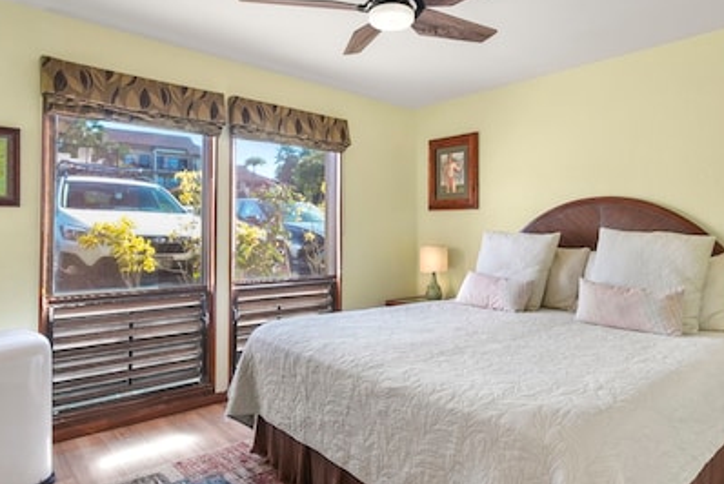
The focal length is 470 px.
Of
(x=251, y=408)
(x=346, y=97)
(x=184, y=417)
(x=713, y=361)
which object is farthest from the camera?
(x=346, y=97)

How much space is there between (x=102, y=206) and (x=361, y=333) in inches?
76.7

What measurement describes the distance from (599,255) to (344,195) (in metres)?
2.20

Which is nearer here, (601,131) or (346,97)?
(601,131)

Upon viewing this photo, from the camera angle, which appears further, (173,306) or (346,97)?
(346,97)

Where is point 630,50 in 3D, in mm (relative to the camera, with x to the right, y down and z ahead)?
(1874, -1336, 3086)

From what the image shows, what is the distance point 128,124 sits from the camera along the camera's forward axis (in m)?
3.16

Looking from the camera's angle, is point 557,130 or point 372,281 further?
point 372,281

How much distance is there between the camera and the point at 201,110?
3339 millimetres

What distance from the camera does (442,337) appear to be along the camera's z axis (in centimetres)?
231

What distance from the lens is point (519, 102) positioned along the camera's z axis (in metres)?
3.86

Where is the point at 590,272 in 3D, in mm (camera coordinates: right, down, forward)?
(1499, 193, 2945)

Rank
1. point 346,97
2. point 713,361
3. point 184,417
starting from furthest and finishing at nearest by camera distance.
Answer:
point 346,97, point 184,417, point 713,361

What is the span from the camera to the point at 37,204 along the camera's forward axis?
2.84 m

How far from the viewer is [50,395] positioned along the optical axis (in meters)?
2.39

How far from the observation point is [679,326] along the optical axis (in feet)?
7.56

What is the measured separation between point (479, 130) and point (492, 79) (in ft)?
1.67

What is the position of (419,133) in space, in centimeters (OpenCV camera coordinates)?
(61, -113, 477)

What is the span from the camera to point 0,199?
2.72m

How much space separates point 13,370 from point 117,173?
1.39 m

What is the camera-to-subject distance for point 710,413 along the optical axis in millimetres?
1782

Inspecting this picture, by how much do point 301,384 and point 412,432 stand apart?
71 cm

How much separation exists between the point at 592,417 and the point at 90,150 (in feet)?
10.4
